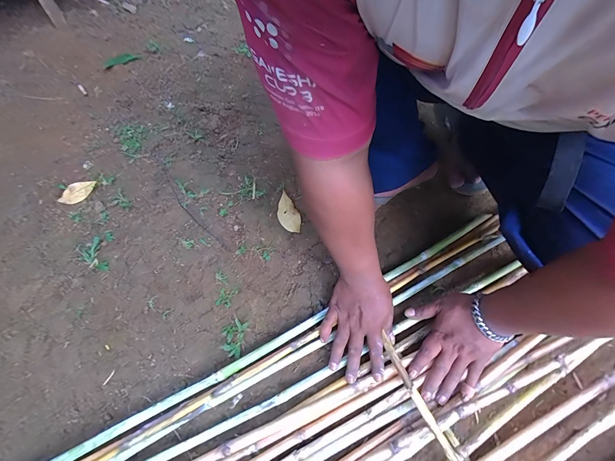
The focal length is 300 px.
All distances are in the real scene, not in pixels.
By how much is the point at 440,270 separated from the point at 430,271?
2.0 centimetres

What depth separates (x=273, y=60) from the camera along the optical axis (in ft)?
0.756

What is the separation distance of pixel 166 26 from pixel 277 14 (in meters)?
0.906

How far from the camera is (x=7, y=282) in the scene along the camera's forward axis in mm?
606

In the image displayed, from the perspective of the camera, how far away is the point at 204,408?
46.7 centimetres

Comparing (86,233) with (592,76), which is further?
(86,233)

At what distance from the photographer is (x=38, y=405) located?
508mm

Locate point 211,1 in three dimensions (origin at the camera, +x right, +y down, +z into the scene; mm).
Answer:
(-294, -704, 926)

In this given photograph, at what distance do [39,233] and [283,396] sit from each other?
0.623 m

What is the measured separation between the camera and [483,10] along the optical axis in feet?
0.525

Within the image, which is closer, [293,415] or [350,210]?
[350,210]

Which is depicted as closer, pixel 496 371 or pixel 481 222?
pixel 496 371

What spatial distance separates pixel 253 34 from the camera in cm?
22.8

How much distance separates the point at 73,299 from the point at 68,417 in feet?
0.654

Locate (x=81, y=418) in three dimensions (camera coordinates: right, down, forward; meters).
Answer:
(-0.375, 0.312, 0.500)

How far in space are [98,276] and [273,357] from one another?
1.277 feet

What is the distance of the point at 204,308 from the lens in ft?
1.840

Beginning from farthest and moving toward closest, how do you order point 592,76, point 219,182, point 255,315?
point 219,182
point 255,315
point 592,76

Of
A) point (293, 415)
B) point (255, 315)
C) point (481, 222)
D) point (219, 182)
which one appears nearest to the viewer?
point (293, 415)

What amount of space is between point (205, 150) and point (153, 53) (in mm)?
380

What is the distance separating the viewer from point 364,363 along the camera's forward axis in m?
0.498

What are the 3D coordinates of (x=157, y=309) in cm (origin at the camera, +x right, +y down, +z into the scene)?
(-28.1, 14.9, 56.5)

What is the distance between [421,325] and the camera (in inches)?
20.75
